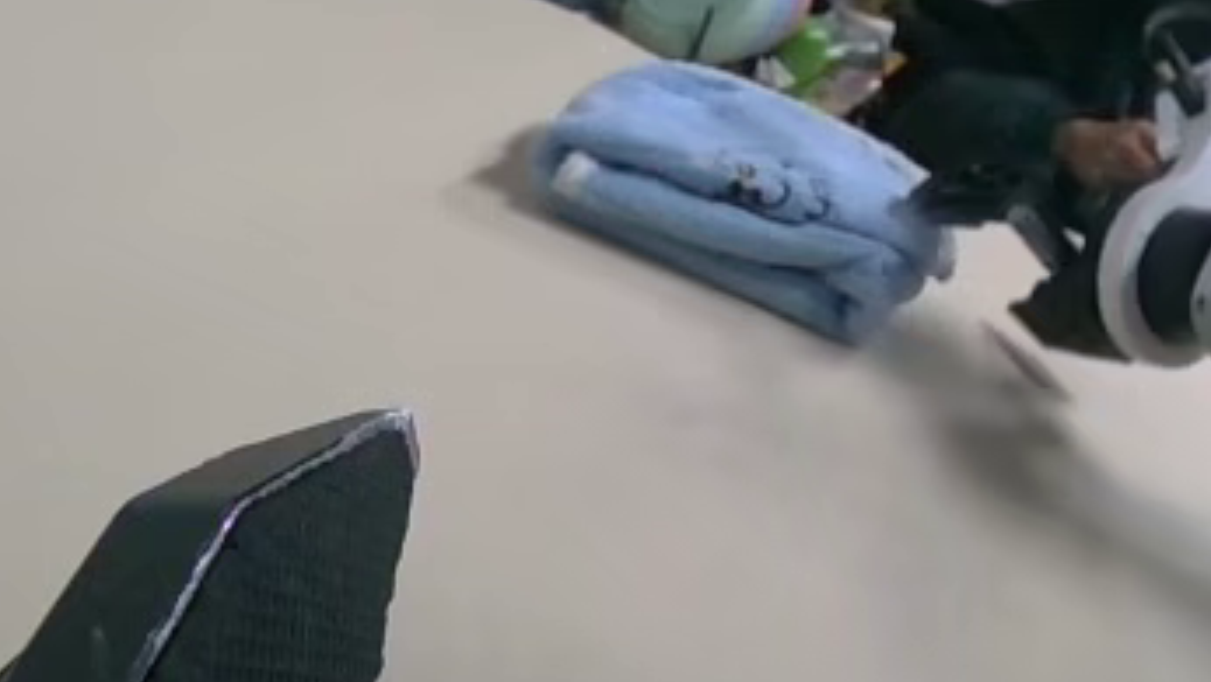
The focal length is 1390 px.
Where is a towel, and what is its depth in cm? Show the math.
Position in the image: (694, 166)
Edge pixels: (564, 109), (942, 276)
Size in pixels = √((942 − 564)² + (276 − 109)²) = 413 px
True size ≈ 15.6 cm
Depth = focal length × true size / size in pixels = 1390 × 15.6 / 413 = 52.5 cm
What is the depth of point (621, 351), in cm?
41.7
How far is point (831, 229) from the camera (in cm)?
50.9
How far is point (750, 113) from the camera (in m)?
0.57
